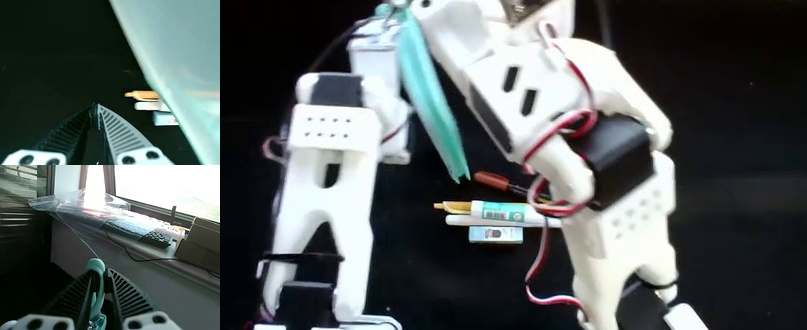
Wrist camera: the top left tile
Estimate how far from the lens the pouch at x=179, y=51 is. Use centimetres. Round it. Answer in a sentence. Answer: The pouch at x=179, y=51 appears at a camera distance of 21 centimeters.
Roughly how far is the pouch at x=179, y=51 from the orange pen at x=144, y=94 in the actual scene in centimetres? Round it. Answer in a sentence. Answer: The Euclidean distance from the pouch at x=179, y=51 to the orange pen at x=144, y=94 measures 7 centimeters.
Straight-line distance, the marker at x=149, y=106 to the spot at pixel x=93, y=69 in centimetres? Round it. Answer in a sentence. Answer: The distance of the marker at x=149, y=106 from the spot at pixel x=93, y=69 is about 10 centimeters.
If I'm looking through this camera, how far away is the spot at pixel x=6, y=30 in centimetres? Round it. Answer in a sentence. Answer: The spot at pixel x=6, y=30 has a depth from the camera of 20 centimeters.
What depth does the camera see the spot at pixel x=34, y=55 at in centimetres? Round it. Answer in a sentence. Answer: The camera is separated from the spot at pixel x=34, y=55 by 21 centimeters.
